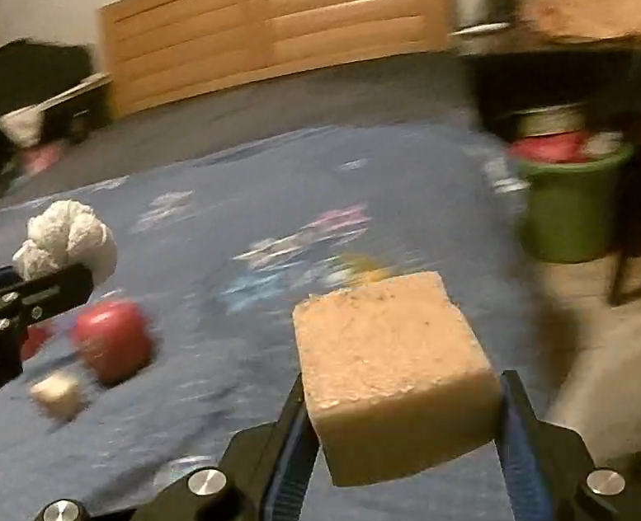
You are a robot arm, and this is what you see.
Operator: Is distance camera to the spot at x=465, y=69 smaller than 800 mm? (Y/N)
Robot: N
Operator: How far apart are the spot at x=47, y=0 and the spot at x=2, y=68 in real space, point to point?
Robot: 43.6 cm
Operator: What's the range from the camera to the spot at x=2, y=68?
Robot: 192.3 cm
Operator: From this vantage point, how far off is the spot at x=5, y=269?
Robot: 19.5 cm
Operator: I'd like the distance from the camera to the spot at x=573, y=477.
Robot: 7.5 cm
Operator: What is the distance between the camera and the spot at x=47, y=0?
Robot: 205.5 cm
